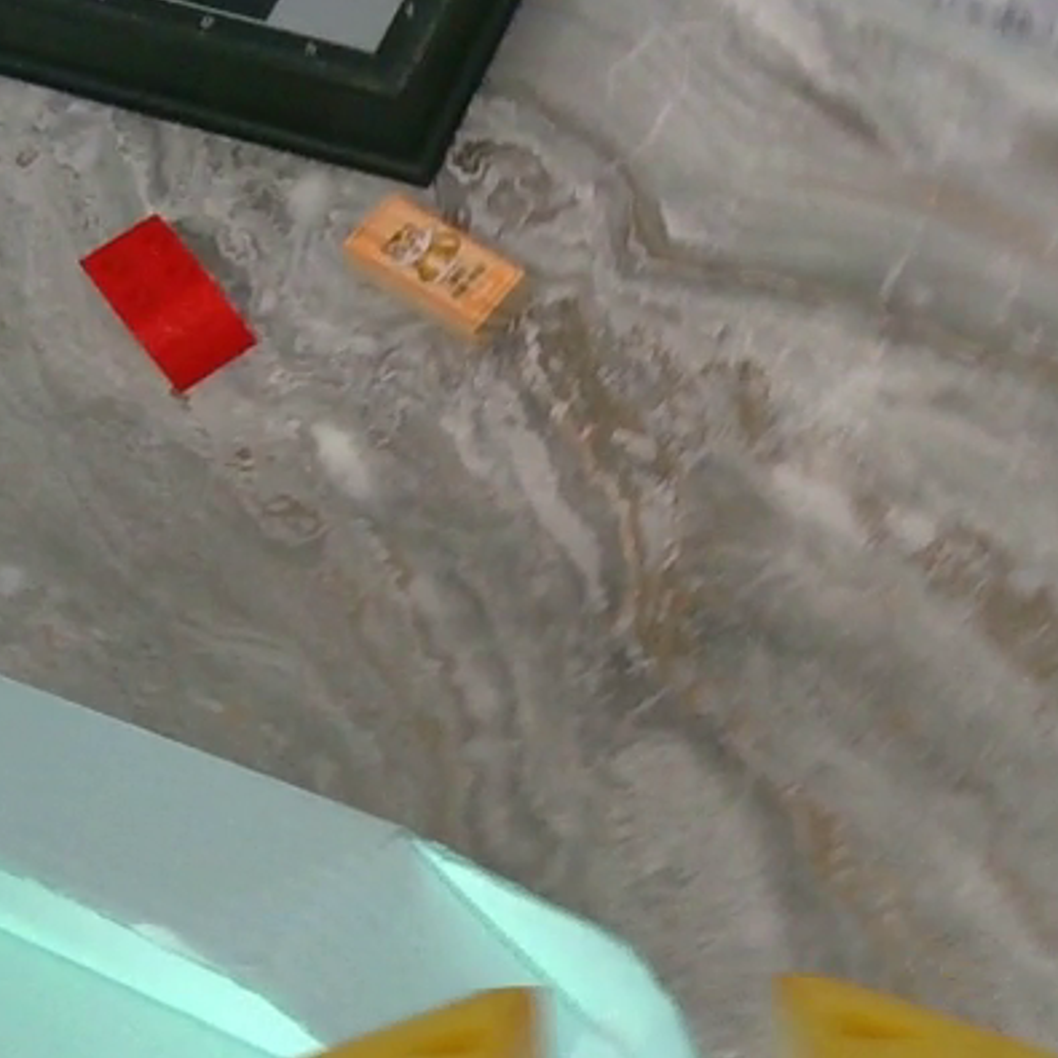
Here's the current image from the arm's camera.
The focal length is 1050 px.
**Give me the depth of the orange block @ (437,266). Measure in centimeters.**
35.4cm, roughly.

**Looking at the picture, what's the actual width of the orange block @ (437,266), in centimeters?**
I'd put it at 3.0cm.

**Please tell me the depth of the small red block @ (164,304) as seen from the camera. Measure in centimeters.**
Depth: 34.7cm.

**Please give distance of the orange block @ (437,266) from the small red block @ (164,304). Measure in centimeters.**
Just about 9.2cm.

